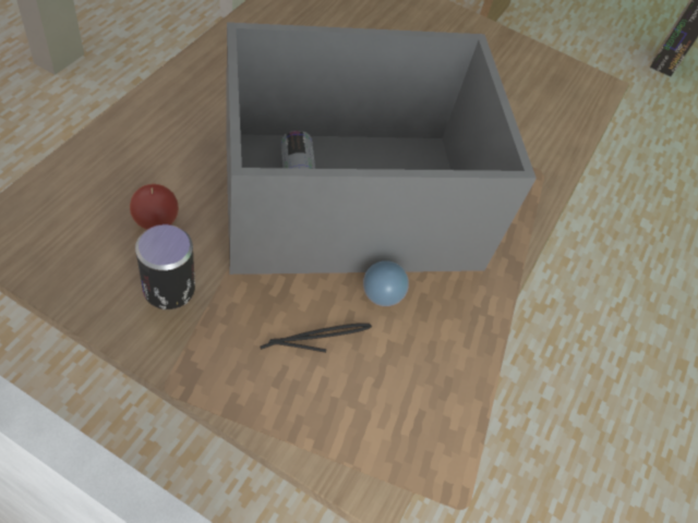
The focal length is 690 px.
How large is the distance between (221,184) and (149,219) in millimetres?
158

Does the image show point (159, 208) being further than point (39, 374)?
No

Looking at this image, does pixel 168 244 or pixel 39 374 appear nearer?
pixel 168 244

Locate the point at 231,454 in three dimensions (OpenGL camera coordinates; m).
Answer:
(-0.311, -0.514, -1.813)

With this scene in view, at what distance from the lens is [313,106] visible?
1146 mm

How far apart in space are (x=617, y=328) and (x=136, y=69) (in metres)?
1.960

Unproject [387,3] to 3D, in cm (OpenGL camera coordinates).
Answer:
(8.3, 55.1, -146.8)

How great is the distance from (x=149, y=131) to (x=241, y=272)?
12.95 inches

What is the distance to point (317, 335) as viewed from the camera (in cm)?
97.6

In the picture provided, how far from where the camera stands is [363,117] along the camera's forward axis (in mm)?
1181

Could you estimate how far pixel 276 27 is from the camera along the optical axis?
40.00 inches

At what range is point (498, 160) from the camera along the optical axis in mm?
1003

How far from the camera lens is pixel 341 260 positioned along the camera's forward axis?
1024 mm

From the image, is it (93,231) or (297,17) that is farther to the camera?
(297,17)

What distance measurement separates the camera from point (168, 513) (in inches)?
11.87

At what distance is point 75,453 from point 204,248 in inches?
29.23

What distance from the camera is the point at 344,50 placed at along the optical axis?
106.0 centimetres
